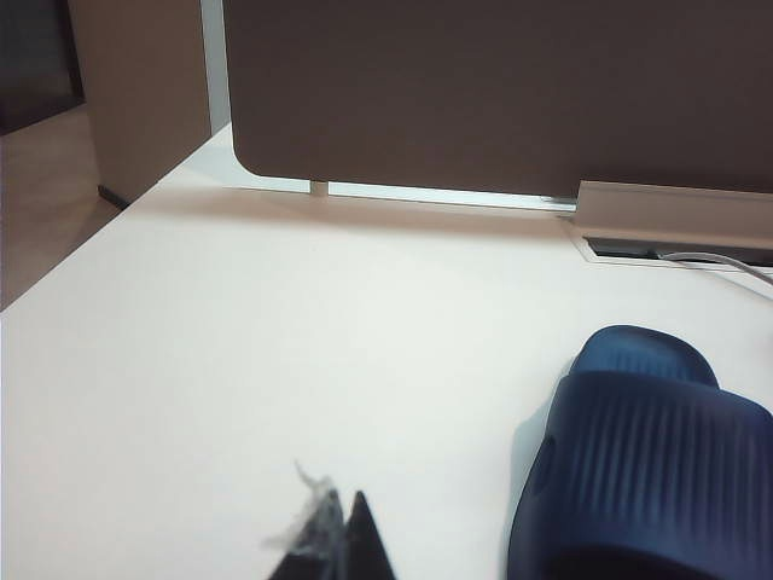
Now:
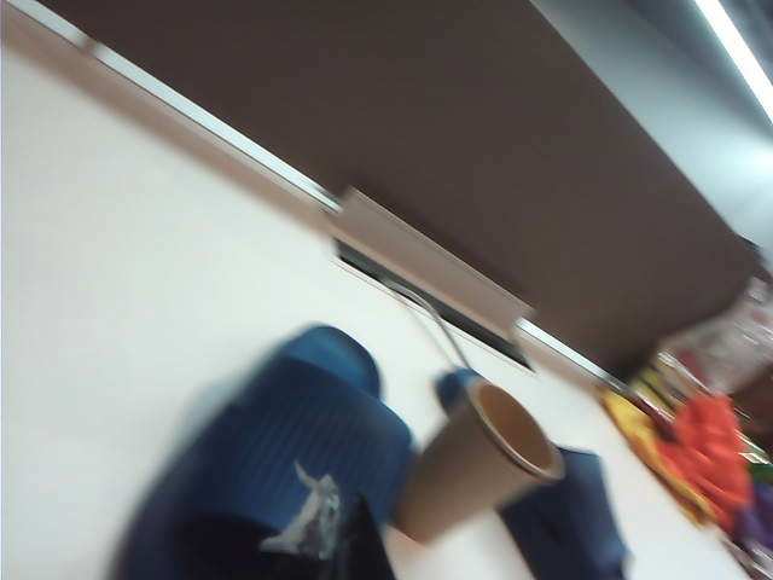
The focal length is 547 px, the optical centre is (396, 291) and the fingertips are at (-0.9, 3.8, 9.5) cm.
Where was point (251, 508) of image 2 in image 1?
[604, 533]
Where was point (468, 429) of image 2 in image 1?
out of view
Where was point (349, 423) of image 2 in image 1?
[681, 418]
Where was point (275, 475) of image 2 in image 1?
[615, 493]
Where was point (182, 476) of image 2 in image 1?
[528, 516]
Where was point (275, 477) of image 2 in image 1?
[616, 496]
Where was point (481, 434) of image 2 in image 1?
out of view
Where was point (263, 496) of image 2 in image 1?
[613, 518]
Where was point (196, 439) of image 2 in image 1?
[526, 477]
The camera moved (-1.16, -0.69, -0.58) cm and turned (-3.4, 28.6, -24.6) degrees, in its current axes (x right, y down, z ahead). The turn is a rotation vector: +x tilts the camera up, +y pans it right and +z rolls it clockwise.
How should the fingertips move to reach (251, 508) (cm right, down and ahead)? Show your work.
In image 1: (604, 533)
Lens distortion: small
With the camera's turn undone = (604, 533) rotated by (3.4, -28.6, 24.6) degrees = (220, 497)
Shift in x = 220 - 251 = -31 px
Pixels from centre = 220 - 396 = -176 px
Depth = (focal length * move right - pixels from centre * move ahead) / shift = (547 * (-1.16) - (-176) * (-0.58)) / (-31) = (-634.52 - 102.08) / (-31) = -736.6 / (-31) = 23.8 cm
Right of the camera = (x - centre x) * depth / focal length = (251 - 396) * 23.8 / 547 = -6.3 cm
Down from the camera = (y - centre y) * depth / focal length = (508 - 291) * 23.8 / 547 = 9.4 cm
Offset = (right, down, depth) - fingertips = (-6.3, 9.4, 23.8) - (-0.9, 3.8, 9.5) = (-5.4, 5.6, 14.3) cm
Between the fingers? no
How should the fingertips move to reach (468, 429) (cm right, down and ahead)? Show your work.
In image 1: out of view, so can't triangulate
Estimated depth: about 34.2 cm
Right of the camera = (x - centre x) * depth / focal length = (468 - 396) * 34.2 / 547 = 4.5 cm
Down from the camera = (y - centre y) * depth / focal length = (429 - 291) * 34.2 / 547 = 8.6 cm
Offset = (right, down, depth) - fingertips = (4.5, 8.6, 34.2) - (-0.9, 3.8, 9.5) = (5.4, 4.8, 24.7) cm
Between the fingers? no
